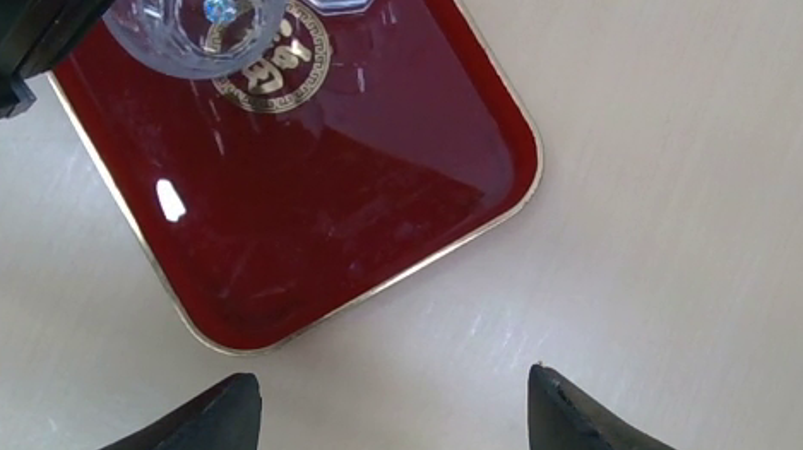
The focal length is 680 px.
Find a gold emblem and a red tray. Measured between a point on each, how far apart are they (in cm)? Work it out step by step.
Gold emblem: at (285, 79), depth: about 30.0 cm
Red tray: at (285, 187), depth: about 29.7 cm
Gap across the image: about 4.9 cm
Depth gap = 30.0 - 29.7 = 0.3 cm
Straight-line distance = sqrt(gap across the image^2 + depth gap^2) = sqrt(4.9^2 + 0.3^2) = 4.9 cm
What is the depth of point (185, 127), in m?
0.296
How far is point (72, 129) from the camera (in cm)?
29.6
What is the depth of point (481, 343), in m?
0.298
